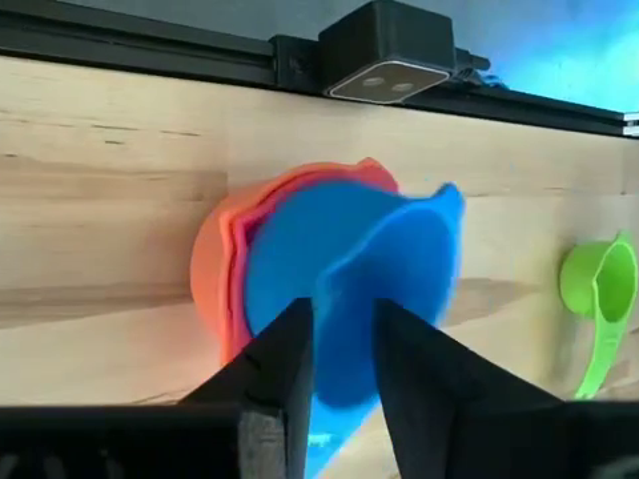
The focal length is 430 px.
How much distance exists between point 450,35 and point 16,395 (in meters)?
0.225

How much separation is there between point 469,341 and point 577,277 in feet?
0.374

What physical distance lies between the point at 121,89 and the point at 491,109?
0.237 meters

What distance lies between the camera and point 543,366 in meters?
0.350

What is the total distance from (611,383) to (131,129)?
1.556ft

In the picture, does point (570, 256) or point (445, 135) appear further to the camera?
point (570, 256)

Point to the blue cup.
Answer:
(336,253)

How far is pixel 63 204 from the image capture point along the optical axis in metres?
0.156

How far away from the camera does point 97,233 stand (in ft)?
0.535

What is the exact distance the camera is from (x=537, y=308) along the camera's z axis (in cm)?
34.1

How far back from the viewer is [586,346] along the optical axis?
391 mm

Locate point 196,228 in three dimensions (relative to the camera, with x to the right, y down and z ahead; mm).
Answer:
(-54, -5, 185)

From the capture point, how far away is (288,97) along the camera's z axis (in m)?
0.208

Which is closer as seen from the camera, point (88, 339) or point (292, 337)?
point (292, 337)

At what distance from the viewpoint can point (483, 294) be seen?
30.2 centimetres

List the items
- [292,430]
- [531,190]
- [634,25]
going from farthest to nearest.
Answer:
[634,25], [531,190], [292,430]

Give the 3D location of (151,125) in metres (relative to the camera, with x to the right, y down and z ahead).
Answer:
(-0.069, -0.046, 0.173)

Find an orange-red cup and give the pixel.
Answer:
(214,266)

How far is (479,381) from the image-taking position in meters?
0.065
